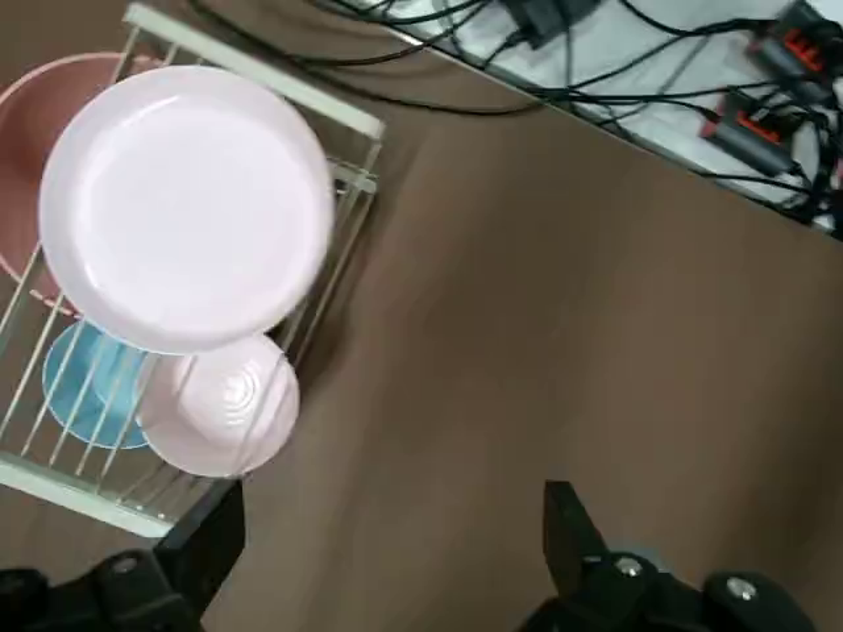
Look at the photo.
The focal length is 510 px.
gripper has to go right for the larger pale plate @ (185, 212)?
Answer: No.
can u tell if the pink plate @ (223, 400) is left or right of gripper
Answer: left
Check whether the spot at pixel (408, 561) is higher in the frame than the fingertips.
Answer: No.
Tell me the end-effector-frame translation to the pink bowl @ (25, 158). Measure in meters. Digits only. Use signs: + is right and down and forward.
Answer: (-0.302, -0.146, 0.248)
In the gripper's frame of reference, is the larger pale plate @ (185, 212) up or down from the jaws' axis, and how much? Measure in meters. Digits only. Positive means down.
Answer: -0.100
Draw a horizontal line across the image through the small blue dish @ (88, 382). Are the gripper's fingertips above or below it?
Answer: Below.
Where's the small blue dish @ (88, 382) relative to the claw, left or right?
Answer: left
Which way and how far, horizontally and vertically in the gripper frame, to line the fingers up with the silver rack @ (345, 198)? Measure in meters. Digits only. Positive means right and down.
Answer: (-0.077, -0.130)
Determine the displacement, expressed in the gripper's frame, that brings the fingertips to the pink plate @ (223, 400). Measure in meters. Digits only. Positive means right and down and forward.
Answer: (-0.158, 0.045, 0.250)
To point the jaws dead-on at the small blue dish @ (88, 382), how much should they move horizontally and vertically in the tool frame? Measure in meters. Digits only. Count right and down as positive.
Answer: (-0.273, 0.032)
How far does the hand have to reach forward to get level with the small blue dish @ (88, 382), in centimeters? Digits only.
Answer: 25.7
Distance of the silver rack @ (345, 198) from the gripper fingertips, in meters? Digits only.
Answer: 0.406
